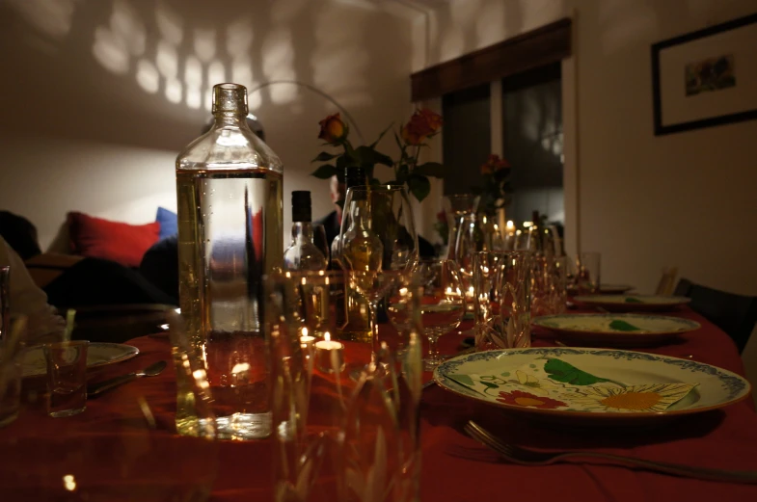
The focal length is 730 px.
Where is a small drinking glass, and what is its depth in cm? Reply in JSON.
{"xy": [432, 303], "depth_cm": 78.9}
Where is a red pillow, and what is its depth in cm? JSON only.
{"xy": [111, 238], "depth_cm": 284.3}
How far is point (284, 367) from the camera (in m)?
0.423
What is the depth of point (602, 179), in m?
3.036
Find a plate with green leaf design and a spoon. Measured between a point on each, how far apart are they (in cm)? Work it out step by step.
Plate with green leaf design: at (590, 384), depth ≈ 64.7 cm
Spoon: at (125, 379), depth ≈ 70.8 cm
Difference across the image ≈ 43.3 cm
Depth difference = 70.8 − 64.7 = 6.1 cm
Total distance = √(difference across the image² + depth difference²) = √(43.3² + 6.1²) = 43.7 cm
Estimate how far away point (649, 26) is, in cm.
277.8
